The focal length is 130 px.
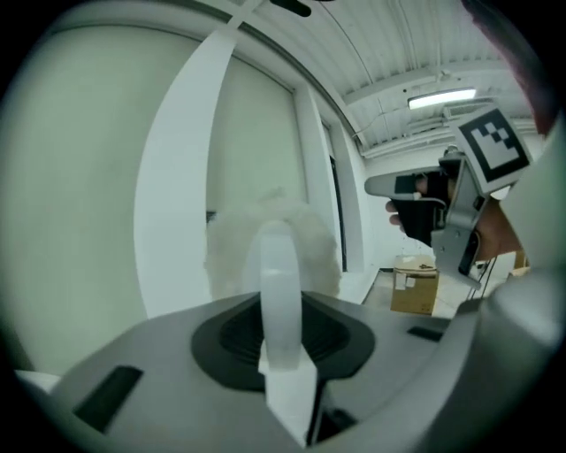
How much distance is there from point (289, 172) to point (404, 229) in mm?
922

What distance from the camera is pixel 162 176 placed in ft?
1.03

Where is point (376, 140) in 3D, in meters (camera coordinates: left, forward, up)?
(-1.913, 2.166, 1.727)

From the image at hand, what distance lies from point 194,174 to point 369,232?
214.9cm

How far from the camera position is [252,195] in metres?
0.72

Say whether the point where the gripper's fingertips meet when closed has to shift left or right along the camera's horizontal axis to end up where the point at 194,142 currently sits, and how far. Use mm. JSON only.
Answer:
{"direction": "left", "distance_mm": 334}

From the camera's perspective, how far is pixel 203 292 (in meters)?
0.36

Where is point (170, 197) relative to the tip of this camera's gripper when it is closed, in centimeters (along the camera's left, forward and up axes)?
(35.0, 22.0, 13.2)

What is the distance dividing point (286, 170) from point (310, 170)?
205mm

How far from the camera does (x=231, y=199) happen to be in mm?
630

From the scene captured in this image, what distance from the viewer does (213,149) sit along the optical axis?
23.32 inches

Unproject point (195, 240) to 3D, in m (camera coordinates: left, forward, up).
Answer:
(0.274, 0.370, -0.051)

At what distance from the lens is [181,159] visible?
0.36 meters

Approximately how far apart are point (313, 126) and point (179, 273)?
1.30 m

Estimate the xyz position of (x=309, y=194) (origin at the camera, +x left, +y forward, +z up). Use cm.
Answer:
(-21.1, 104.2, 23.7)

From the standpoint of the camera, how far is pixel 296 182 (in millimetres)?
1014

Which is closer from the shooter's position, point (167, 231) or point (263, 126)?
point (167, 231)

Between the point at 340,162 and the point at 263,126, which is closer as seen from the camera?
the point at 263,126

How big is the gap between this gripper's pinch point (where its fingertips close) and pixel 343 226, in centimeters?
173.0

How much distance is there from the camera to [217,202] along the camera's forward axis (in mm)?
584

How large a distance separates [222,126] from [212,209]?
500 millimetres

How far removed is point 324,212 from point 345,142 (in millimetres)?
1338

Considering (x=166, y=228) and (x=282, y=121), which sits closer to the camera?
(x=166, y=228)

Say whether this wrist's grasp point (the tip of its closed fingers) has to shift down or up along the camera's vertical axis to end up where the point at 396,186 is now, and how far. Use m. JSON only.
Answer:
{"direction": "up", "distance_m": 0.095}

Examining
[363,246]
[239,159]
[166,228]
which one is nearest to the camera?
[166,228]

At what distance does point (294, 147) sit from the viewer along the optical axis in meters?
1.09

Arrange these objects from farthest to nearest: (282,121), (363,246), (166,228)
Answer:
(363,246), (282,121), (166,228)
